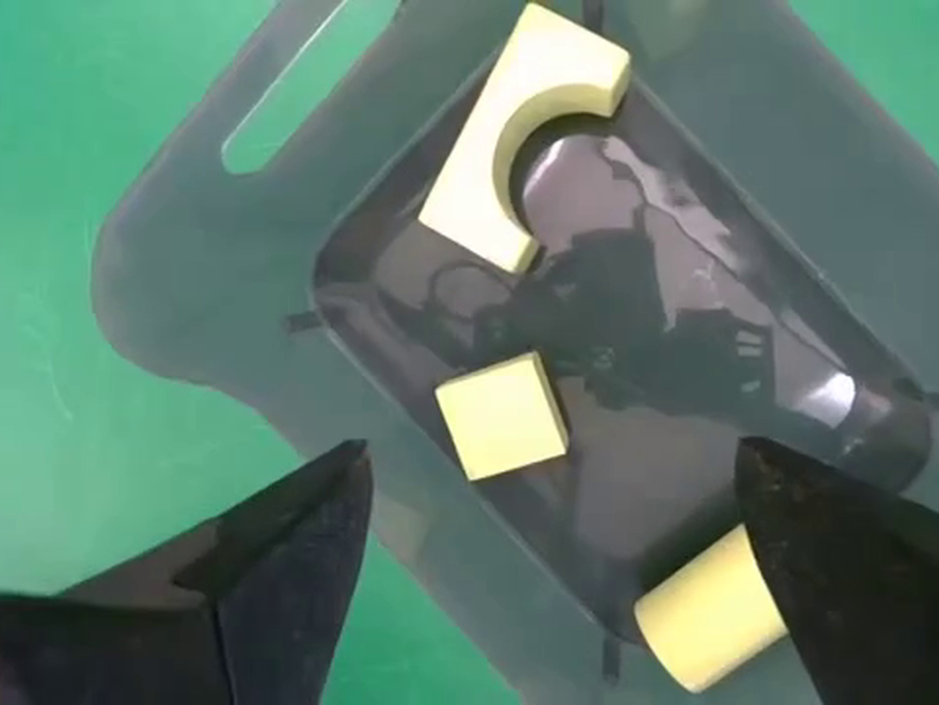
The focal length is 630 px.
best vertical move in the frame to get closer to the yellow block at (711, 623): down
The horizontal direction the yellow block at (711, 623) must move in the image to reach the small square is left.
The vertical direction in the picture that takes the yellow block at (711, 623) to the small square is up.
